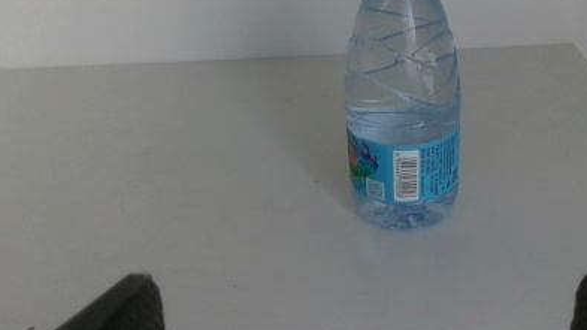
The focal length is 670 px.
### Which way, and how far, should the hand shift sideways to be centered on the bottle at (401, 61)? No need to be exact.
1 in to the right

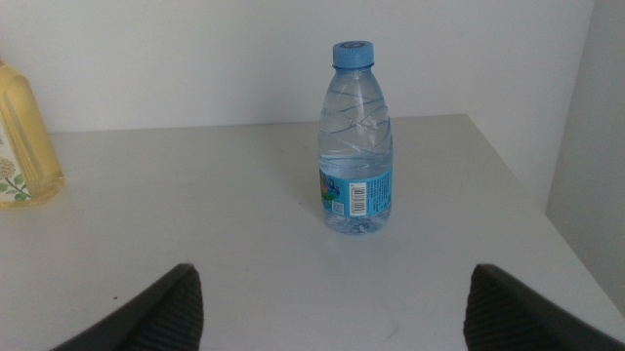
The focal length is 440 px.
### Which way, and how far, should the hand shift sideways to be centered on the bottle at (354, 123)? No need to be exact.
1 in to the right

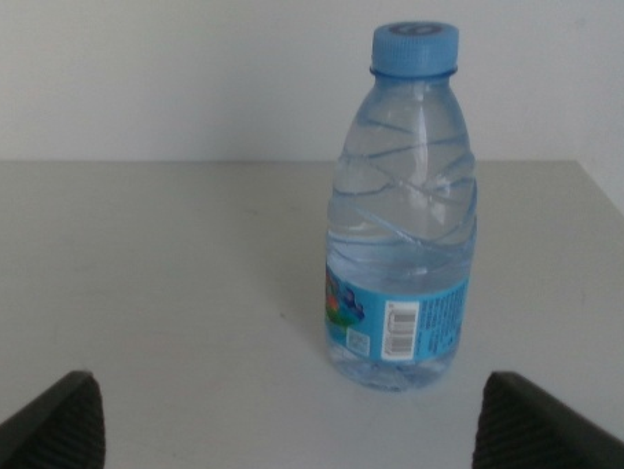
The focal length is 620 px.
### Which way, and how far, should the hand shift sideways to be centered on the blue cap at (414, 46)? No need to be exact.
2 in to the right

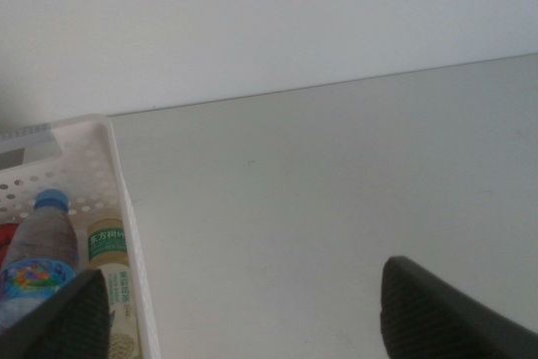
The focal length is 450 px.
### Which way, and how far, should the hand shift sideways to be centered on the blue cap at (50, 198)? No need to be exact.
7 in to the left

